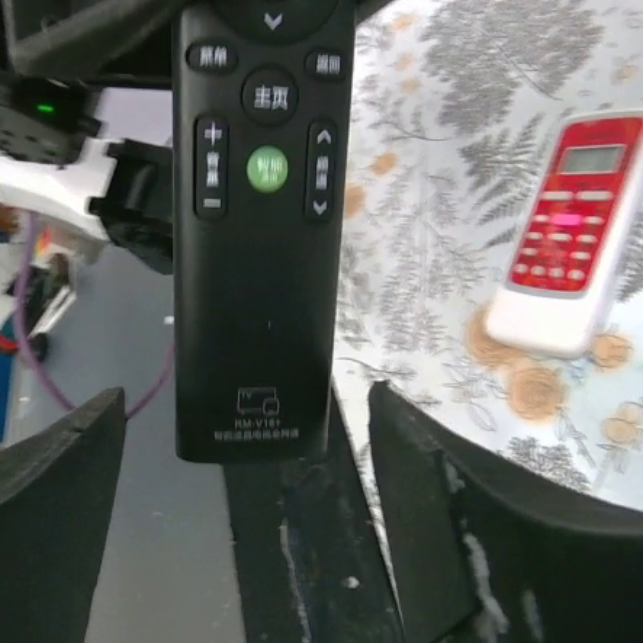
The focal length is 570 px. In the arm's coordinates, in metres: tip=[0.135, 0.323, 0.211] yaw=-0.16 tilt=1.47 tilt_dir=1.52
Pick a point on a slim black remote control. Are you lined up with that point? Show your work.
Slim black remote control: pixel (263, 41)
Where the gripper would land if lowered vertically: (247, 400)
Gap right in the picture ≈ 0.053 m
Gap up in the picture ≈ 0.046 m
Picture right, in the arm's axes = (cos(yaw), sin(yaw)) = (cos(-0.16), sin(-0.16)) = (0.987, -0.159)
Picture up, in the arm's axes = (-sin(yaw), cos(yaw)) = (0.159, 0.987)
Move = gap right × picture right + gap up × picture up = 0.053 × (0.987, -0.159) + 0.046 × (0.159, 0.987) = (0.060, 0.037) m
Target = tip + move = (0.135, 0.323) + (0.060, 0.037) = (0.195, 0.360) m
Distance to move = √(0.060² + 0.037²) = 0.070 m
Lined up (within 0.02 m)? 0.070 ≥ 0.02, so no
